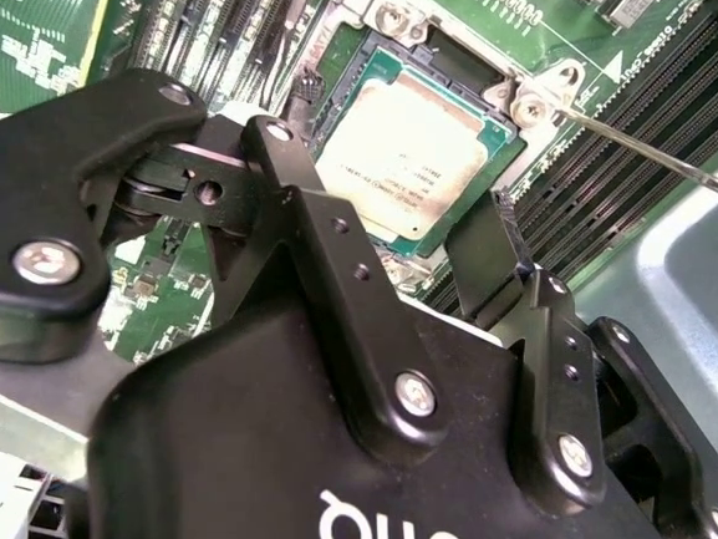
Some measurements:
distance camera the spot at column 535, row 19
12.5 centimetres
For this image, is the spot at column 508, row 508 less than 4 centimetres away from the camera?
no
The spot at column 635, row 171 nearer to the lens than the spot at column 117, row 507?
no
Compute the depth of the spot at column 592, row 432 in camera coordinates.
8.3 centimetres
